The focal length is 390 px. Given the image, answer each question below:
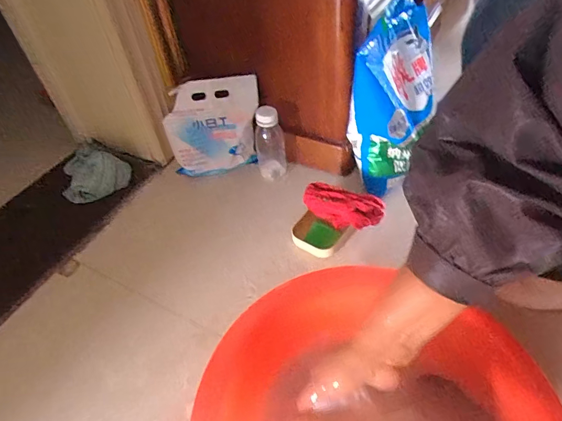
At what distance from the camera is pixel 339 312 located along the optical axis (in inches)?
20.10

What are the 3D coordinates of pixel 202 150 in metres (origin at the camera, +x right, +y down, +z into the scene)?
(-0.165, -0.126, 0.825)

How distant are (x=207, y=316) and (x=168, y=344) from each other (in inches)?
2.80

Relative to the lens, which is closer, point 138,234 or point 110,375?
point 110,375

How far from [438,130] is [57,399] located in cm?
60.0

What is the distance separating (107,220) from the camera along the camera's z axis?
0.786 meters

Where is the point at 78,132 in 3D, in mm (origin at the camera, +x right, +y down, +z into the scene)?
(-616, -239, 1203)

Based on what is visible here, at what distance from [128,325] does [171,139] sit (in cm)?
37.2

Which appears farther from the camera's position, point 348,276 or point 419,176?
point 348,276

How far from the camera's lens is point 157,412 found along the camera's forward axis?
21.05 inches

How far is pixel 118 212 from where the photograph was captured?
798mm

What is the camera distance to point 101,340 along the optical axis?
610mm

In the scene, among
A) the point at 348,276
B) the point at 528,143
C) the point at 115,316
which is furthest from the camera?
the point at 115,316

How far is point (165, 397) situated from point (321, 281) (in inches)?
10.73

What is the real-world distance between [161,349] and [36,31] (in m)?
0.801

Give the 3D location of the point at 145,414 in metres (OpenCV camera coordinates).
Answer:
(-0.184, 0.277, 0.534)

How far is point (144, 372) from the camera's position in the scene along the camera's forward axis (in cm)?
57.2

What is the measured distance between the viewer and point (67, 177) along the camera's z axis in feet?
2.701

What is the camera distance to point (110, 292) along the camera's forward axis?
679 mm

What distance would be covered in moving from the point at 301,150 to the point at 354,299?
1.200 ft

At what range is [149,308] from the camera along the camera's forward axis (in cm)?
64.9

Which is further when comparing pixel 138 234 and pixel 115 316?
pixel 138 234

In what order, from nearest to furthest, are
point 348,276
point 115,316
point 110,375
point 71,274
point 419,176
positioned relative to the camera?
1. point 419,176
2. point 348,276
3. point 110,375
4. point 115,316
5. point 71,274
